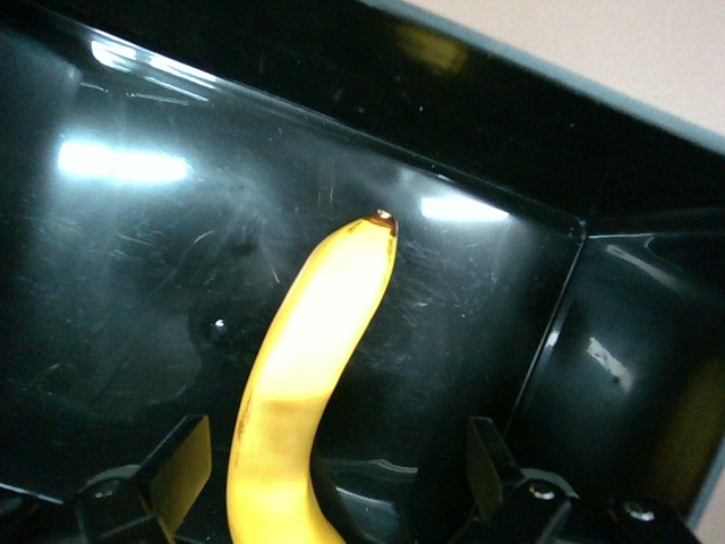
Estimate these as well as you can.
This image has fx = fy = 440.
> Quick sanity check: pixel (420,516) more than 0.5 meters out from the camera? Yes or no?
no
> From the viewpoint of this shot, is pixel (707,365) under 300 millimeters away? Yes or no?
yes
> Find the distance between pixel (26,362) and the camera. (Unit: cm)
20.5
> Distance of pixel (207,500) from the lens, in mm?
217
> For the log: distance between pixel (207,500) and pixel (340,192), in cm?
16.5
